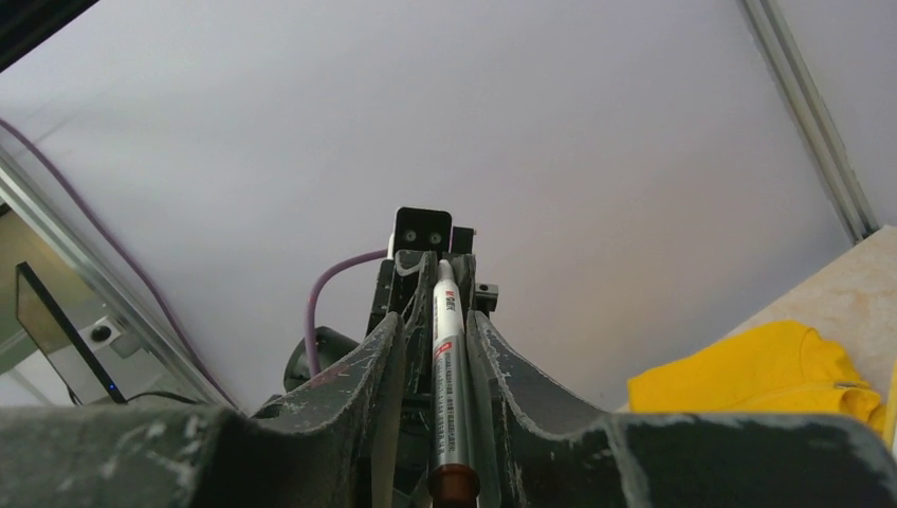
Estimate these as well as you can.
Tell me the sideways offset of the silver marker at pixel column 447, row 381 relative to the end effector.
right by 0.4 cm

For this image, determine the depth of the silver marker at pixel column 447, row 381.
[A] 7.5 cm [B] 12.1 cm [C] 4.7 cm
B

